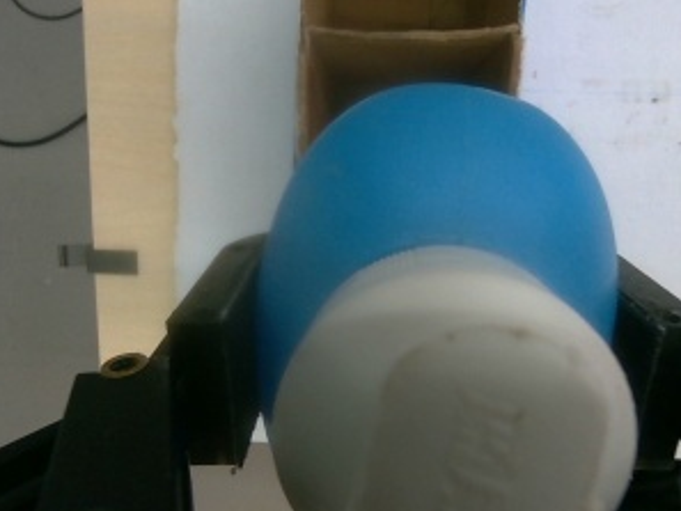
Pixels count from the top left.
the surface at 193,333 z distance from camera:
7.4 cm
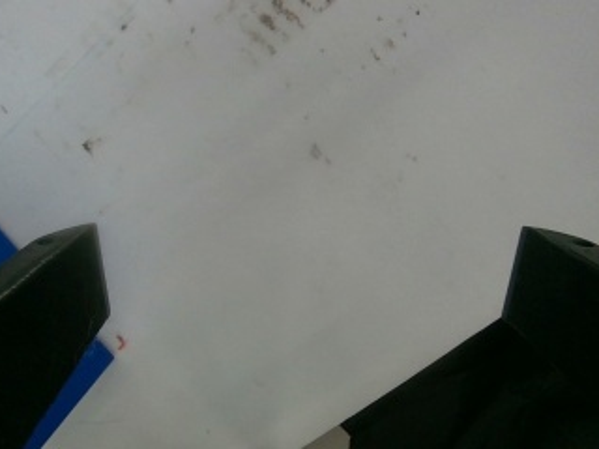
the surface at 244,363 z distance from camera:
28.1 cm
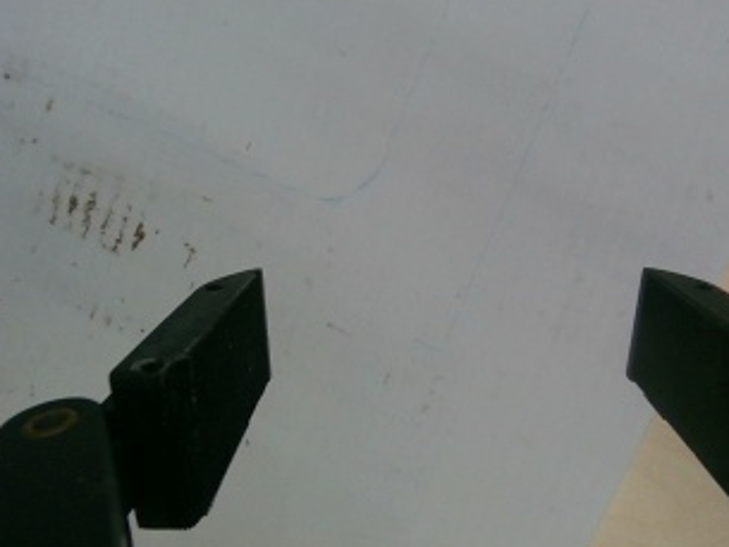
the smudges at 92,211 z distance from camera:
31.8 cm
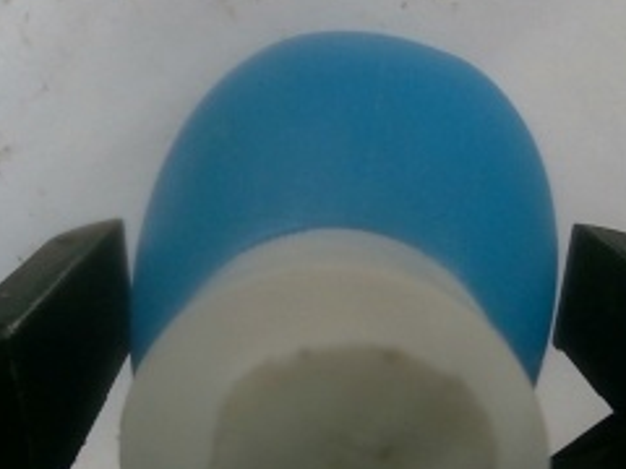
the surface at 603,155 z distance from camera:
21.8 cm
